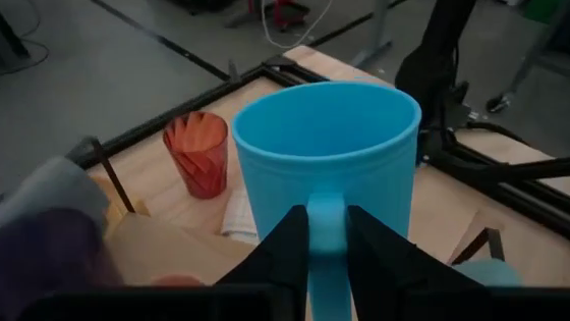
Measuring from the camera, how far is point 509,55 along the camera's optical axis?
107.73 inches

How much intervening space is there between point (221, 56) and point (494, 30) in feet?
8.562

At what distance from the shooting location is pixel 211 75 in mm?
2384

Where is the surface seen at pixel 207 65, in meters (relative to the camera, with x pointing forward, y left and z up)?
(2.468, 0.571, 0.696)

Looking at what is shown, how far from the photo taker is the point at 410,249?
0.072 metres

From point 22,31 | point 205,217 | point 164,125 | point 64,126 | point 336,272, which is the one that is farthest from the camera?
point 22,31

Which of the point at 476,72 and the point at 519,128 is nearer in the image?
the point at 519,128

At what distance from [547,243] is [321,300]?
0.539 meters

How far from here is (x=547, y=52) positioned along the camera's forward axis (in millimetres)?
1916

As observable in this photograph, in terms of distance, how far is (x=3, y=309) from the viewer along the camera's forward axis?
22.2 cm

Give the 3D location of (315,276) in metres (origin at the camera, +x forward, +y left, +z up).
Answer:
(0.101, -0.009, -0.036)

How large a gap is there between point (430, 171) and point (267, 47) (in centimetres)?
237.9

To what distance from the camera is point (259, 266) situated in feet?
0.214

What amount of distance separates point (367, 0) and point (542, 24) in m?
1.775

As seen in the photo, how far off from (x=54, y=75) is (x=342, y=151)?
272.4cm

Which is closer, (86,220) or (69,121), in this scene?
(86,220)

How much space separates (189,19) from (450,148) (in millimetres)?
3008

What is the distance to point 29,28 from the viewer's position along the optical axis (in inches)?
110.62

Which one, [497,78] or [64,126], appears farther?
[497,78]

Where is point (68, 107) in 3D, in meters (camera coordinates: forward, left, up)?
(2.067, 1.322, 0.323)

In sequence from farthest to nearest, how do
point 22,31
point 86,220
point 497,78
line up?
point 22,31
point 497,78
point 86,220

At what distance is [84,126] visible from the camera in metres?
1.933

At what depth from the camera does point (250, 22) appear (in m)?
3.047
